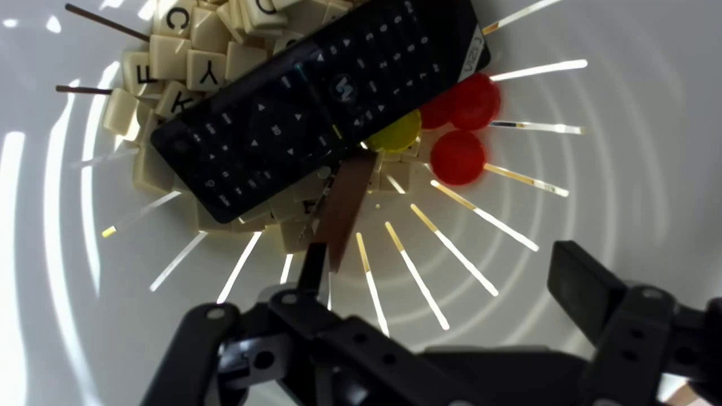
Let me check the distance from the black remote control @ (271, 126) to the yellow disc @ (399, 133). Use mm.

about 70 millimetres

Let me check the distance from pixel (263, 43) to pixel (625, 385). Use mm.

about 199 millimetres

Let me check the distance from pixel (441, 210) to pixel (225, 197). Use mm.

about 122 millimetres

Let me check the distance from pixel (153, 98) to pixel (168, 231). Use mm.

about 66 millimetres

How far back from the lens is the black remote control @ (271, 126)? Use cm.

about 19.2 centimetres

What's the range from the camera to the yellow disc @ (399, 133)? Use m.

about 0.225 metres

